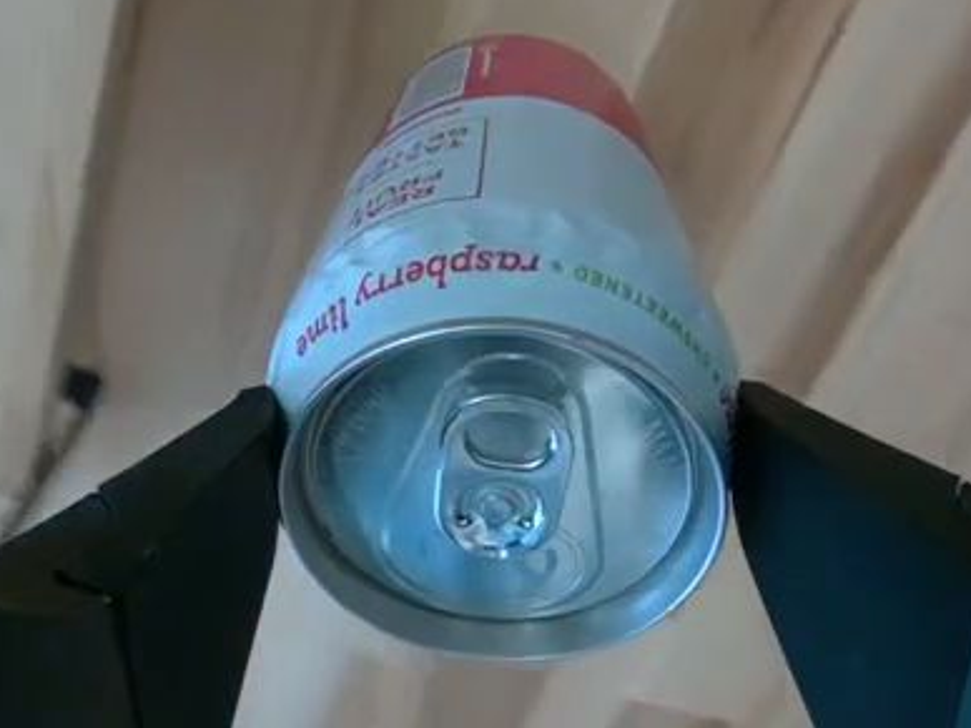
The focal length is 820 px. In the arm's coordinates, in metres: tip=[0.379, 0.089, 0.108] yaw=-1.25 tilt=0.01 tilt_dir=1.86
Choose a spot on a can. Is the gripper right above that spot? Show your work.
Can: pixel (505, 357)
Spot straight below the gripper: (505, 428)
Gap right in the picture ≈ -0.002 m
Gap up in the picture ≈ 0.014 m
Picture right, in the arm's axes = (cos(yaw), sin(yaw)) = (cos(-1.25), sin(-1.25)) = (0.315, -0.949)
Picture up, in the arm's axes = (-sin(yaw), cos(yaw)) = (0.949, 0.315)
Move = gap right × picture right + gap up × picture up = -0.002 × (0.315, -0.949) + 0.014 × (0.949, 0.315) = (0.013, 0.006) m
New position = tip + move = (0.379, 0.089) + (0.013, 0.006) = (0.392, 0.095) m
Length of the move = √(0.013² + 0.006²) = 0.014 m
Lined up (within 0.02 m)? 0.014 < 0.02, so yes
